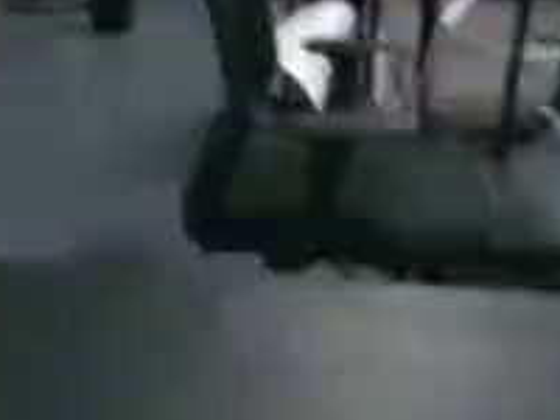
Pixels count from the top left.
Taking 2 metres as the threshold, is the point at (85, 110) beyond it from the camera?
yes
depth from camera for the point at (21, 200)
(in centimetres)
302.7 centimetres
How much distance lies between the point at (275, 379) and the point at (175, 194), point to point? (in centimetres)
273.2 centimetres
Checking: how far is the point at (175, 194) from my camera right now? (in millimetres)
3147 millimetres
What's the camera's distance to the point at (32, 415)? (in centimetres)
40.2 centimetres
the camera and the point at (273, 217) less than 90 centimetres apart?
no
